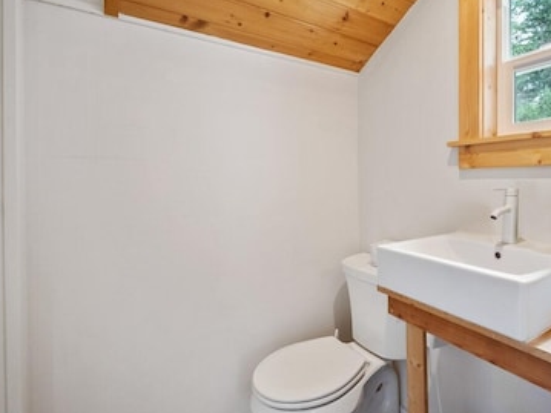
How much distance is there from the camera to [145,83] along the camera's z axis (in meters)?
1.44

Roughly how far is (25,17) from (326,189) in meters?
1.31

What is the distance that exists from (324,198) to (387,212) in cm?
33

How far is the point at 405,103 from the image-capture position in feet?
4.95

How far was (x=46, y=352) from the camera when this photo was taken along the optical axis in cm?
141

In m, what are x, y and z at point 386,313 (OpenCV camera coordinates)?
(0.47, 0.43, 1.40)

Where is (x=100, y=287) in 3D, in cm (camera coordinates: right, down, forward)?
(-60, 28, 146)

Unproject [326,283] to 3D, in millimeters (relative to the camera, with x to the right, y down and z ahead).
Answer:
(295, 390, 1840)

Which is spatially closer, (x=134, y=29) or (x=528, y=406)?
(x=528, y=406)

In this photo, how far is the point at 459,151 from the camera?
1.27 m

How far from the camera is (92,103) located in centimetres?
139

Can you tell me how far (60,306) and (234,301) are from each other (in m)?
0.61

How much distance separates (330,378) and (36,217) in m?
1.17

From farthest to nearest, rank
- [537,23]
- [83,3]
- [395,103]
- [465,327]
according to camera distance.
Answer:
[395,103], [83,3], [537,23], [465,327]

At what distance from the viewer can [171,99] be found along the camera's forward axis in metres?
1.48

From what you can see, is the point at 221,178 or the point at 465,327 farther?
the point at 221,178

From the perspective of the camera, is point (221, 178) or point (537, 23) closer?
point (537, 23)

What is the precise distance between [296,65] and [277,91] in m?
0.18

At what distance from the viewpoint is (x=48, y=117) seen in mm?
1345

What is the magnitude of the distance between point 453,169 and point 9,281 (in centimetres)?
155

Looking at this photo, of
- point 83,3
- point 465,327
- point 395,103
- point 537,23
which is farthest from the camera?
point 395,103

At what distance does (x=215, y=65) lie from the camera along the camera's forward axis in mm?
1537

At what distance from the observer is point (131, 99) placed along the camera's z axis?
1429 mm
